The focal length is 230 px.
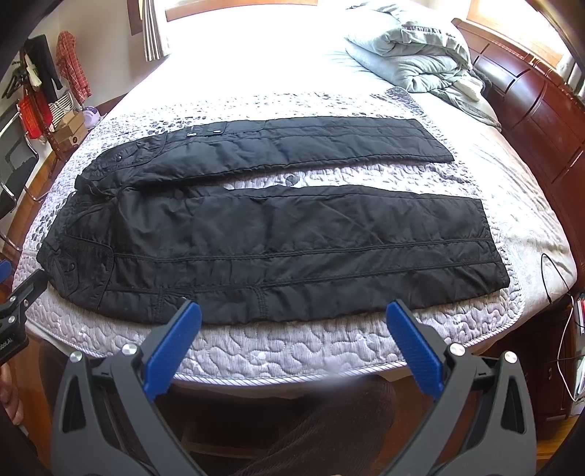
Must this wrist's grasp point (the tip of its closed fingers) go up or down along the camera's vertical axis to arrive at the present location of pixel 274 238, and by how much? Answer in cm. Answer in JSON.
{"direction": "up", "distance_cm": 4.1}

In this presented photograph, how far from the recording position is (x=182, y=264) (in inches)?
10.82

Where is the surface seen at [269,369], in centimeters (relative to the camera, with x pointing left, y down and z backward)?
(2.7, 14.2, -22.1)

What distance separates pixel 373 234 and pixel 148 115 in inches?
27.31

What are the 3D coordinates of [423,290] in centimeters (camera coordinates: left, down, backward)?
(-18.0, 6.7, -26.7)

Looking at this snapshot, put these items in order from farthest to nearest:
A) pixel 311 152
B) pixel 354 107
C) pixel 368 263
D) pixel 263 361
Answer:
pixel 354 107 > pixel 311 152 > pixel 368 263 > pixel 263 361

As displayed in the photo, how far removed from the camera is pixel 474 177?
0.398 meters

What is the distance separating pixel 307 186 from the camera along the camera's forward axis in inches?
14.27

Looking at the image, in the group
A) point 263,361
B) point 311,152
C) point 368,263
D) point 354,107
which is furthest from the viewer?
point 354,107

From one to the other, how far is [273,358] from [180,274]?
0.159 metres

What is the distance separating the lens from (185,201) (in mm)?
332

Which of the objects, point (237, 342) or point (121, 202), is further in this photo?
point (121, 202)

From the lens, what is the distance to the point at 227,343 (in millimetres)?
232

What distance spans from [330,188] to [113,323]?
1.269ft

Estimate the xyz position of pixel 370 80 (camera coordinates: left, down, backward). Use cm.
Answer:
(-30.5, -64.1, -68.7)

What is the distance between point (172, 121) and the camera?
1.536 ft

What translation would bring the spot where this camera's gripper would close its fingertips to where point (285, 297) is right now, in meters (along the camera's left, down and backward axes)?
(0.010, 0.029, -0.131)

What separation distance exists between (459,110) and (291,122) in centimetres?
79.4

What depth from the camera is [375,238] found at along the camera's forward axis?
30.5 centimetres

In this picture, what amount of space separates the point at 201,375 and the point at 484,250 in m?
0.483

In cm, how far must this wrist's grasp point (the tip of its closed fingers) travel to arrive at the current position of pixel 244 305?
14.3

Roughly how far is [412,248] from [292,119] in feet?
1.256

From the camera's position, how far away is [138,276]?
257mm

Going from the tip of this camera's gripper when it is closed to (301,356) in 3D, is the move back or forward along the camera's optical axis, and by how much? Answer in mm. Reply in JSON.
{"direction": "forward", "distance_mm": 97}

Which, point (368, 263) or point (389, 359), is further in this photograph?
point (368, 263)

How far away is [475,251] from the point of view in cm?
29.7
